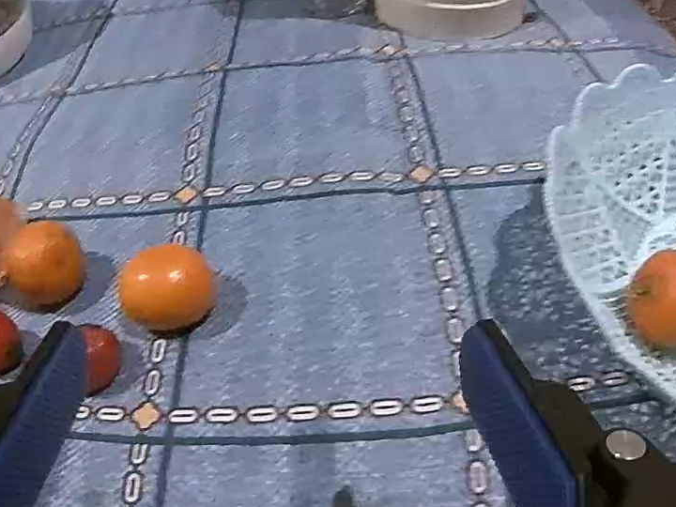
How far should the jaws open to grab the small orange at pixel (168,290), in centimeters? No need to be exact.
4

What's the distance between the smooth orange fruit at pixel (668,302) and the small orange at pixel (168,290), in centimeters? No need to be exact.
20

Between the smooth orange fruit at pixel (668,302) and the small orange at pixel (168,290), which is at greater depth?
small orange

